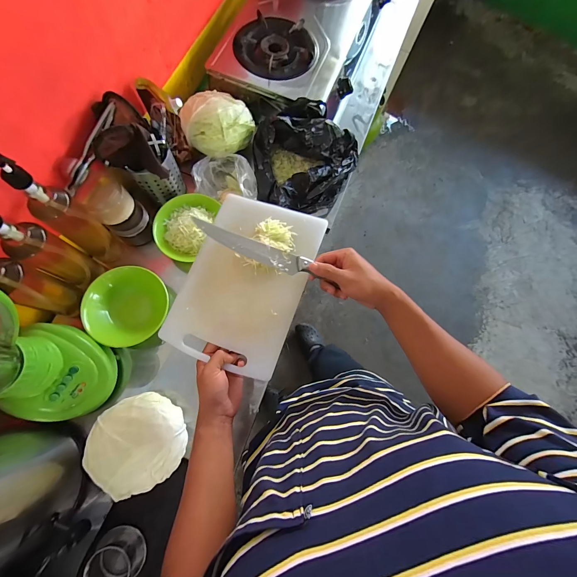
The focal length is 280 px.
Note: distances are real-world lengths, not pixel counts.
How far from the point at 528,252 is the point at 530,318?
0.387m

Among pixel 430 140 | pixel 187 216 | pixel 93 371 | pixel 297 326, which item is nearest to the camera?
pixel 93 371

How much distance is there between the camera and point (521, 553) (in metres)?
0.170

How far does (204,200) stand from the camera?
27.01 inches

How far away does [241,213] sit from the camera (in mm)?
534

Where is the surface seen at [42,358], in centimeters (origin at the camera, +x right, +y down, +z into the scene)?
(-43.1, 12.3, 49.0)

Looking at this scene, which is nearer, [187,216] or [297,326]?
[187,216]

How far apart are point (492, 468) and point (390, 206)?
1.580 meters

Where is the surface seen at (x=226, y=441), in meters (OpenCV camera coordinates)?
(-0.097, 0.237, 0.432)

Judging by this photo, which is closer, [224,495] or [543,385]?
[224,495]

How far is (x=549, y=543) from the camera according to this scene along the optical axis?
0.575ft

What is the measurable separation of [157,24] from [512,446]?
0.968 meters

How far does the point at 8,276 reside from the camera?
1.472 ft

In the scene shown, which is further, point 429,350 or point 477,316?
point 477,316

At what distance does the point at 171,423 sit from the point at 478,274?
170.0 centimetres

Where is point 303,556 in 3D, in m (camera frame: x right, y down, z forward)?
(0.011, 0.195, 0.203)

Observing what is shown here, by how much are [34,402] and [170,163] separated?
0.550m

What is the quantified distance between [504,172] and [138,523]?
2.336 meters

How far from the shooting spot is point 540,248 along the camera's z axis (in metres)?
1.632

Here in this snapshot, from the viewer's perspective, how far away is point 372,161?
1727mm

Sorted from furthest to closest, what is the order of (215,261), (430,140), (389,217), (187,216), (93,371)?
(430,140)
(389,217)
(187,216)
(93,371)
(215,261)

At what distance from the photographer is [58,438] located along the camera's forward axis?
54.6 cm

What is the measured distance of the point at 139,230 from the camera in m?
0.663
